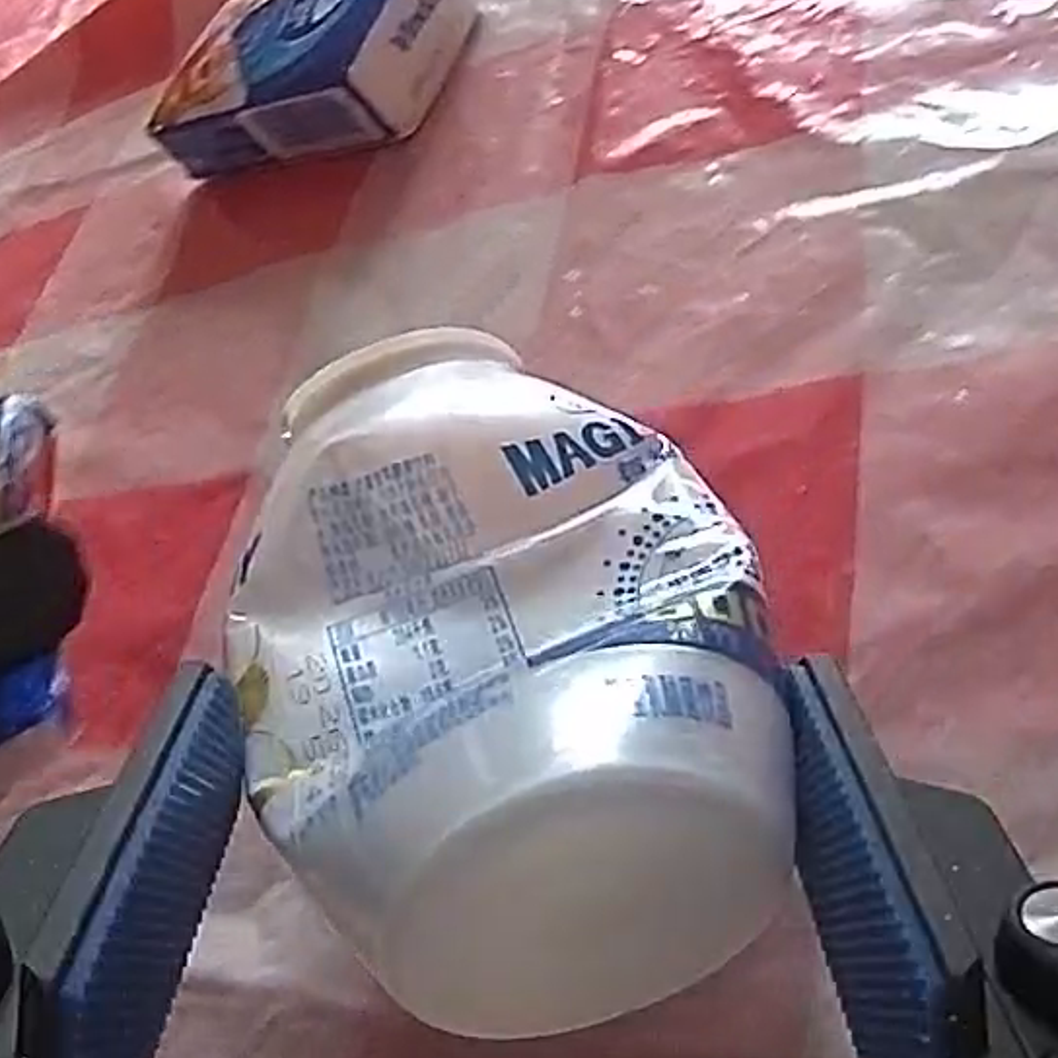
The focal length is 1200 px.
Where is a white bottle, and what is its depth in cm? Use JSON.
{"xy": [504, 675], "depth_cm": 10.4}
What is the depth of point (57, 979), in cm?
7.2
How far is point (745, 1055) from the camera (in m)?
0.113
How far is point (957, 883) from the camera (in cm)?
8.1
